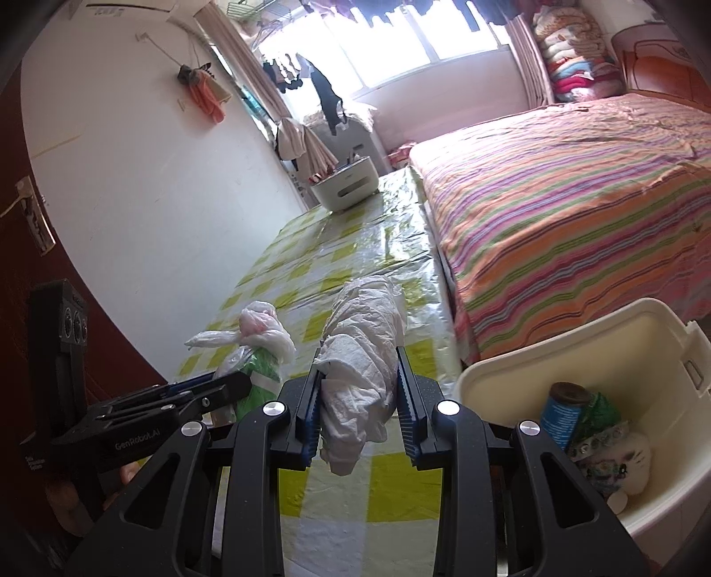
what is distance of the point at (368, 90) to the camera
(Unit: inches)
~82.5 in
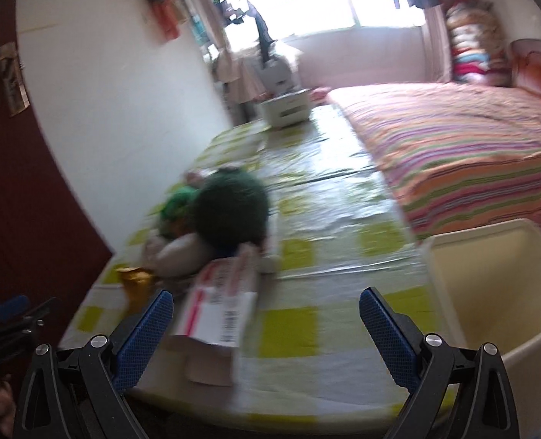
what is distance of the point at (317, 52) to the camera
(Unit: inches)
~83.4 in
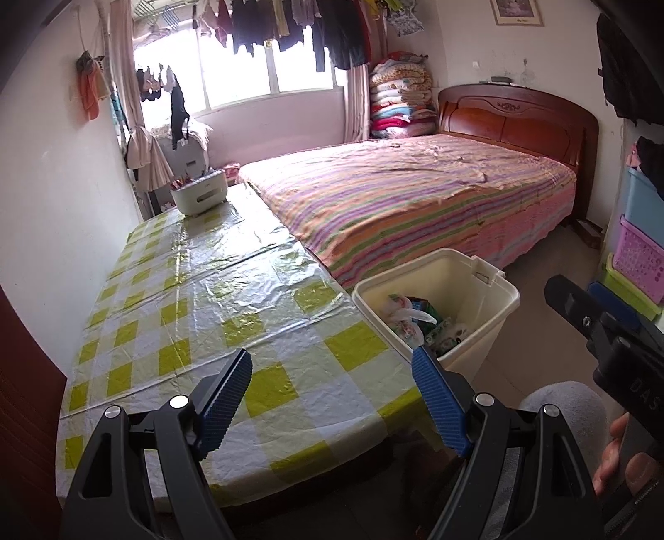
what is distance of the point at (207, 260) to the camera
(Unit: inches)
~19.8 in
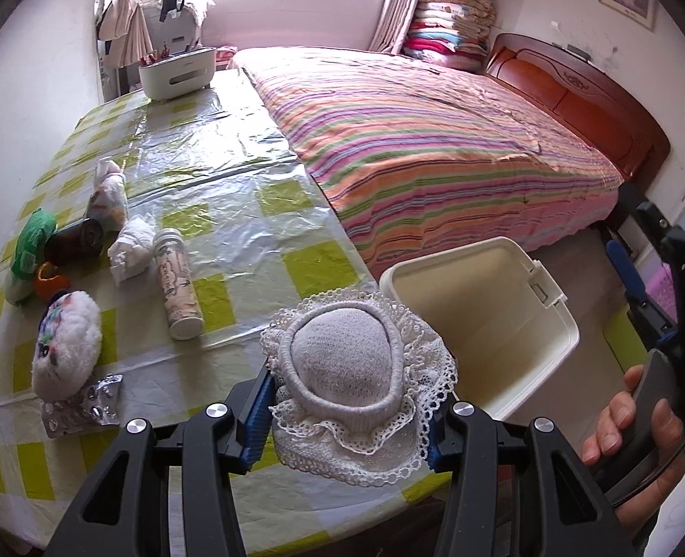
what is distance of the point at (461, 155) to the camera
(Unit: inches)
~17.3 in
